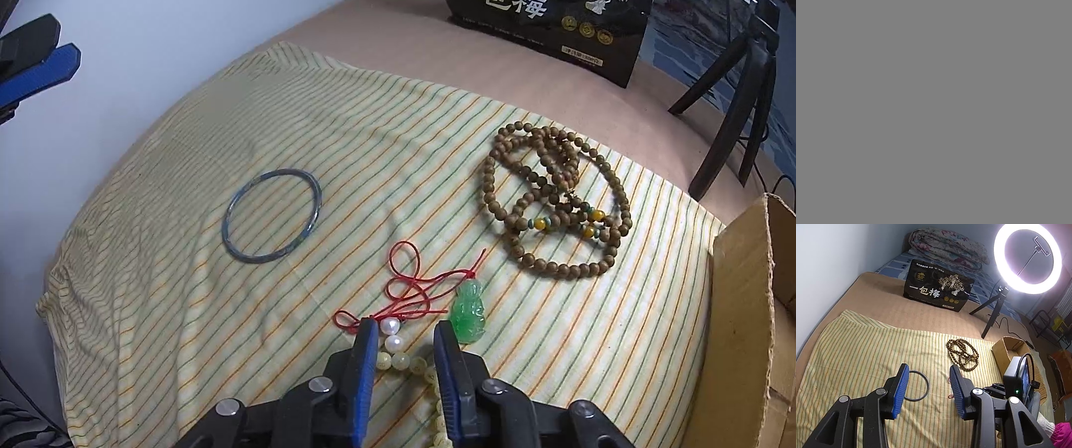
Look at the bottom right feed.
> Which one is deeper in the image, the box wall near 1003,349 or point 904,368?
The box wall near 1003,349 is more distant.
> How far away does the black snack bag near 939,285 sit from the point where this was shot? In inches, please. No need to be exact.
Approximately 17 inches.
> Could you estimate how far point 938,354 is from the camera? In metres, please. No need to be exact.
0.33 metres or so.
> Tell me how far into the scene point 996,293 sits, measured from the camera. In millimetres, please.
Point 996,293 sits about 962 millimetres away.
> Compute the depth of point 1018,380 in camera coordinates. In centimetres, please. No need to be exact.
It's about 14 centimetres away.
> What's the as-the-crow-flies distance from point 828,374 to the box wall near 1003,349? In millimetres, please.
Somewhere around 470 millimetres.
